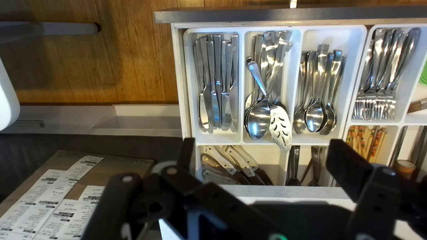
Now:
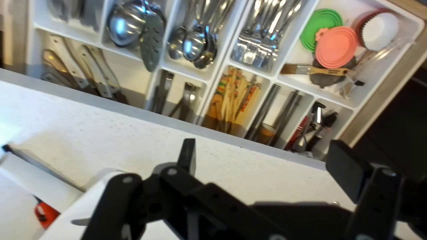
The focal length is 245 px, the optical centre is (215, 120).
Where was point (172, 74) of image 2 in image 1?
[300, 145]
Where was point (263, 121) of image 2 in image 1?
[397, 158]
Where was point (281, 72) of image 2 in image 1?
[405, 112]
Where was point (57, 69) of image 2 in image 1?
[211, 165]
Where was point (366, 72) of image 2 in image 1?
out of view
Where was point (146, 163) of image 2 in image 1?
hidden
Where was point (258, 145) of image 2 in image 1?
hidden
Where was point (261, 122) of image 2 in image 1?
[395, 159]
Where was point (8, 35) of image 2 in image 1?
hidden
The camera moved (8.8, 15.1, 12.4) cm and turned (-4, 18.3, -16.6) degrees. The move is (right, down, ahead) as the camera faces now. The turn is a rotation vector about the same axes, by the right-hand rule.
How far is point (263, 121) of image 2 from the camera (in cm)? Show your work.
Match in image 1: (397, 158)
Lens distortion: small
Corrected for the turn = (397, 158) rotated by (4, -18.3, 16.6) degrees = (283, 169)
Parallax in y = 169 - 121 = 48 px
Pixels from centre = 169 - 120 = 49 px
Depth = (focal length · move down - pixels from centre · move ahead) / parallax = (245 · 15.1 - 49 · 12.4) / 48 = (3699.5 - 607.6) / 48 = 3091.9 / 48 = 64.4 cm
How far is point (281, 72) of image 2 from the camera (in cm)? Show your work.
Match in image 1: (405, 112)
Lens distortion: small
Corrected for the turn = (405, 112) rotated by (4, -18.3, 16.6) degrees = (300, 133)
Parallax in y = 133 - 72 = 61 px
Pixels from centre = 133 - 120 = 13 px
Depth = (focal length · move down - pixels from centre · move ahead) / parallax = (245 · 15.1 - 13 · 12.4) / 61 = (3699.5 - 161.2) / 61 = 3538.3 / 61 = 58.0 cm
